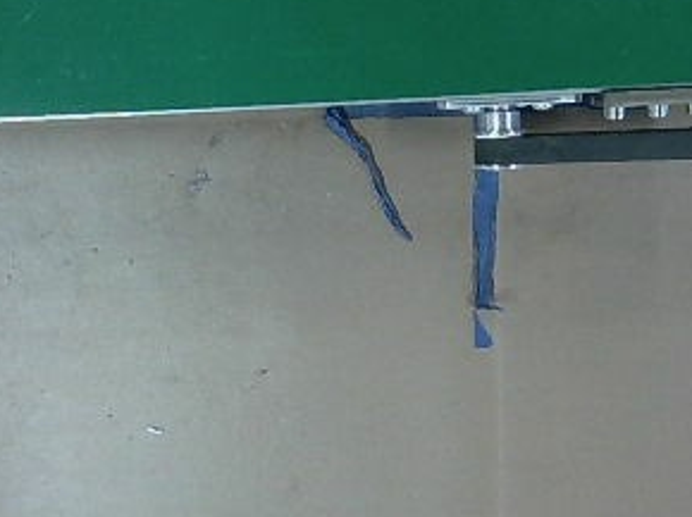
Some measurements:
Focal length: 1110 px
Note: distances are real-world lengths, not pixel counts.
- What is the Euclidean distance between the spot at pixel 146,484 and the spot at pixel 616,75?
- It comes to 10.2in.
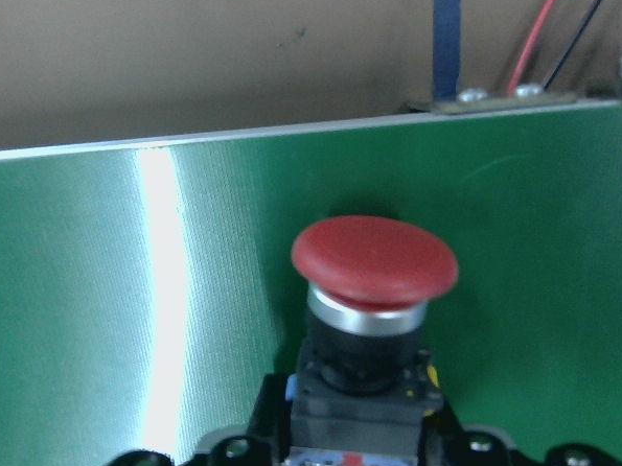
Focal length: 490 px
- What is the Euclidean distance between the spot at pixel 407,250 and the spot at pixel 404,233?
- It comes to 0.3in.
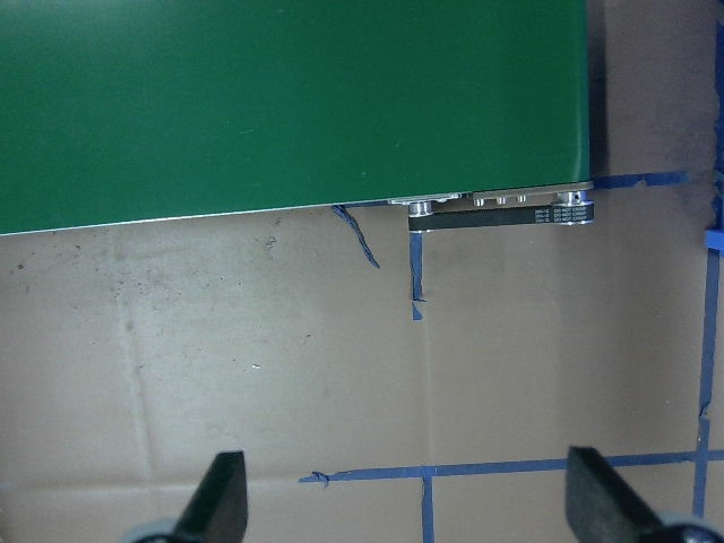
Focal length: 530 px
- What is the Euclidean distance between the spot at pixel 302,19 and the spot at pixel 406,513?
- It comes to 16.0in.
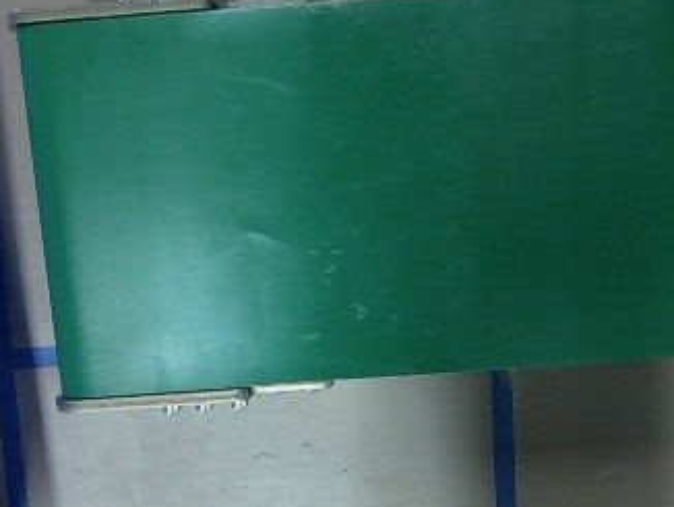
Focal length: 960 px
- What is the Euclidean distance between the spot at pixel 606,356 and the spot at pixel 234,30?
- It comes to 7.8in.
